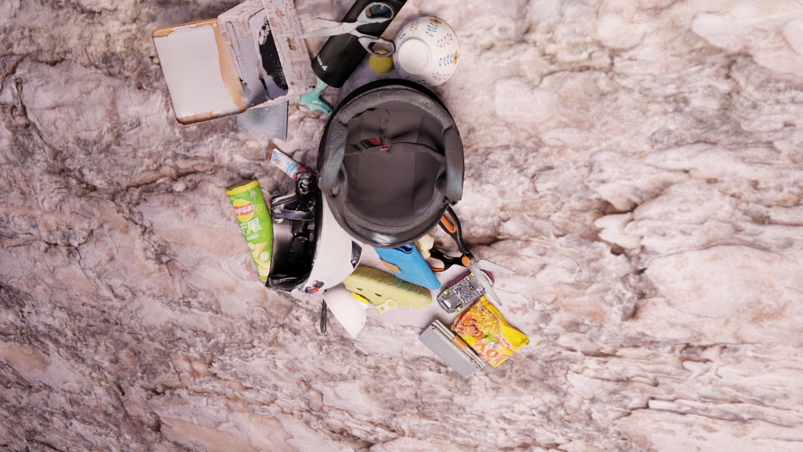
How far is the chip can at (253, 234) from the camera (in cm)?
124.1
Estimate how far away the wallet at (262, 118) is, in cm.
114.7
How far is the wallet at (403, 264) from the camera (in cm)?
108.2
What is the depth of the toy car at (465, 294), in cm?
109.1
